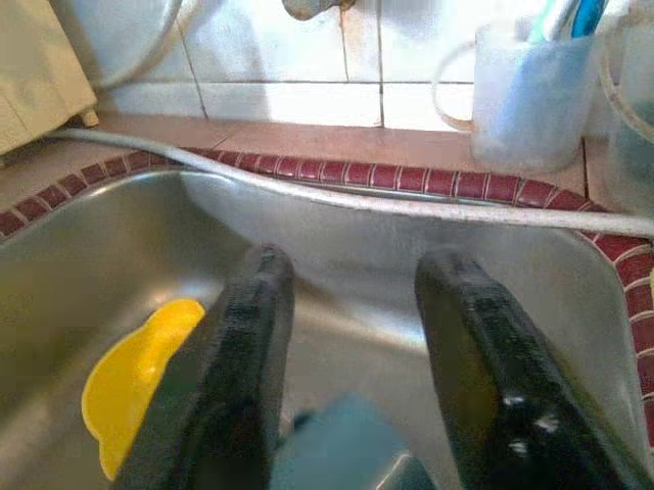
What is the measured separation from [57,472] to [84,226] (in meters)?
0.192

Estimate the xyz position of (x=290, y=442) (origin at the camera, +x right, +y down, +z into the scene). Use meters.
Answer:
(-0.021, 0.118, 0.238)

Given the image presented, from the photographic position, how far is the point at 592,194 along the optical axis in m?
0.229

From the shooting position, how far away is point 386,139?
332mm

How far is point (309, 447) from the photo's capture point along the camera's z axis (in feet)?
0.759

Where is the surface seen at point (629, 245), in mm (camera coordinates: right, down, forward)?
(145, 3, 197)

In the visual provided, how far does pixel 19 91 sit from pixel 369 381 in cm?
39.3

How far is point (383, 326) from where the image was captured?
353 millimetres

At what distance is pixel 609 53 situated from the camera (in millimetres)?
204

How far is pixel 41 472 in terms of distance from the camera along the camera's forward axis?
311 mm

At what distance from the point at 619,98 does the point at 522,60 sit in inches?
2.06

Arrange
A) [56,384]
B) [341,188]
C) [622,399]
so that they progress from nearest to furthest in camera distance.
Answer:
1. [622,399]
2. [341,188]
3. [56,384]

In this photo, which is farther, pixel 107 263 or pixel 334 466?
pixel 107 263

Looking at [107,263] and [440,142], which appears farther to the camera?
[107,263]

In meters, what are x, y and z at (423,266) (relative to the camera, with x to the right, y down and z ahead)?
(0.023, 0.006, 0.097)

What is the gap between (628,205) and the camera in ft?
0.666

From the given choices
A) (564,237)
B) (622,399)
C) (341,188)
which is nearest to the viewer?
(622,399)

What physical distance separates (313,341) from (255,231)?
11.0 centimetres

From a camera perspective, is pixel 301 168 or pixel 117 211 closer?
pixel 301 168

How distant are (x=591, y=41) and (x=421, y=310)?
0.628ft

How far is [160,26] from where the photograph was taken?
38.2 cm

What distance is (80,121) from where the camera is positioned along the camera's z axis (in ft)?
1.450

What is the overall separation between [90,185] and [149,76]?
5.63 inches
